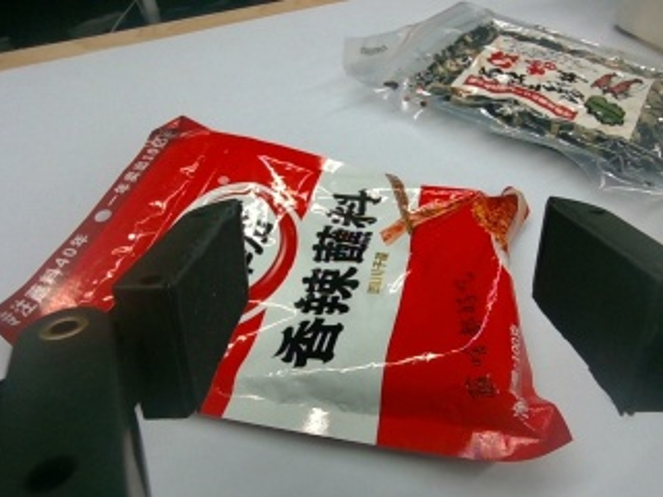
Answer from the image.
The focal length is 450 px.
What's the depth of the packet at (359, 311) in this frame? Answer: 19.1 cm
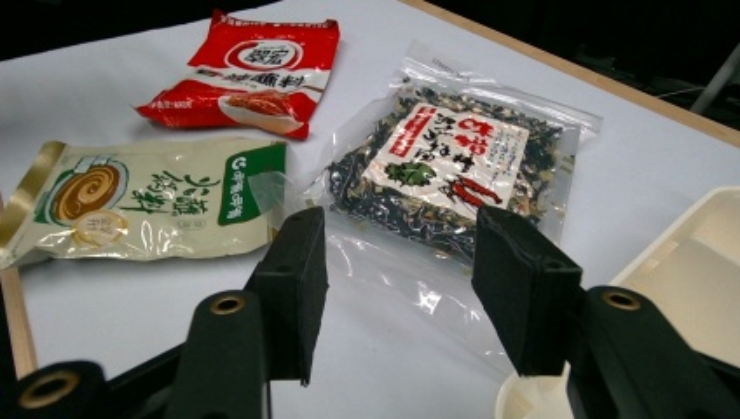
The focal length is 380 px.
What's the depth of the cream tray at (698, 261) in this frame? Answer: 17.7 cm
